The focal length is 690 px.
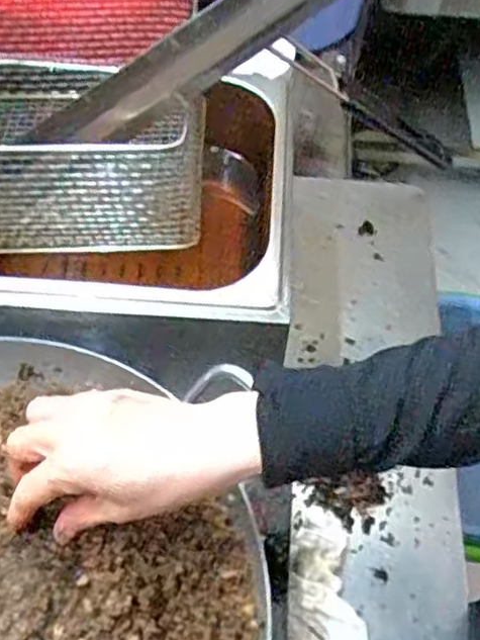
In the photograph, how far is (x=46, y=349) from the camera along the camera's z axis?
51.4 cm

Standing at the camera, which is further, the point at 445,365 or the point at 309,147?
the point at 309,147

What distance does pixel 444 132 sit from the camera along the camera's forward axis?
1.605m

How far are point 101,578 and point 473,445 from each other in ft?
0.710

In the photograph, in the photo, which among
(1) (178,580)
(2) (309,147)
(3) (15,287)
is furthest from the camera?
(2) (309,147)

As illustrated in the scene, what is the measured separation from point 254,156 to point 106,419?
389mm

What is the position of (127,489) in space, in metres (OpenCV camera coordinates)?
(-0.056, 0.085, 0.347)

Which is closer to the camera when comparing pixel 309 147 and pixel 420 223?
pixel 420 223

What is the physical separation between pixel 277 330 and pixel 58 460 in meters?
0.216

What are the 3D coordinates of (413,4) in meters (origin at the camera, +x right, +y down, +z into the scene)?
(0.348, -0.630, 1.358)

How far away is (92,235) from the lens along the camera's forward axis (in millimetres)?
516

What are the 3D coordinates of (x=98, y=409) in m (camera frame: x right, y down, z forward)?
(-0.075, 0.048, 0.372)

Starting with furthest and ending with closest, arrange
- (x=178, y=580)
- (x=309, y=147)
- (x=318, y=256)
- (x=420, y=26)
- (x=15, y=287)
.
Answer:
(x=420, y=26) → (x=309, y=147) → (x=318, y=256) → (x=15, y=287) → (x=178, y=580)

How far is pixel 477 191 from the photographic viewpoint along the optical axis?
5.557 feet

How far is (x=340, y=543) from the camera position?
1.901 ft

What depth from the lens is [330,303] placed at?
0.724m

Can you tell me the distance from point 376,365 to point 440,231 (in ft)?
4.767

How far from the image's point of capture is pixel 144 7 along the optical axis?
547 mm

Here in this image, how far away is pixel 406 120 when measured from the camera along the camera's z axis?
162.2 cm

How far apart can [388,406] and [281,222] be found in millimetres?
225

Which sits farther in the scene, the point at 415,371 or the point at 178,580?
the point at 178,580

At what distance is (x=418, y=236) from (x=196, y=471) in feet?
1.661

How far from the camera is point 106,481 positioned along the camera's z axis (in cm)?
34.5
